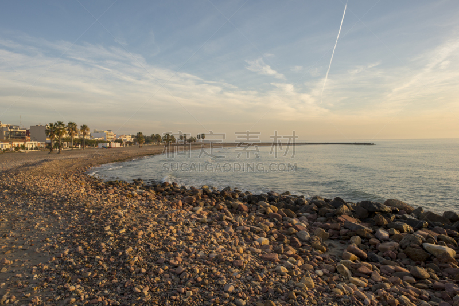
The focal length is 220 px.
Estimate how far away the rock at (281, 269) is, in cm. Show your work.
Opposite edges: (275, 268), (287, 271)
Actual span ≈ 31.0 cm
Span in the image = √((287 − 275)² + (271 − 268)²) = 12 px
Depth = focal length × actual span ÷ span in the image = 220 × 31.0 ÷ 12 = 568.3 cm
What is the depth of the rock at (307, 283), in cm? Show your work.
Opposite edges: (302, 277), (314, 287)
Actual span ≈ 32.6 cm
Span in the image = √((314 − 302)² + (287 − 277)²) = 16 px
Depth = focal length × actual span ÷ span in the image = 220 × 32.6 ÷ 16 = 448.2 cm
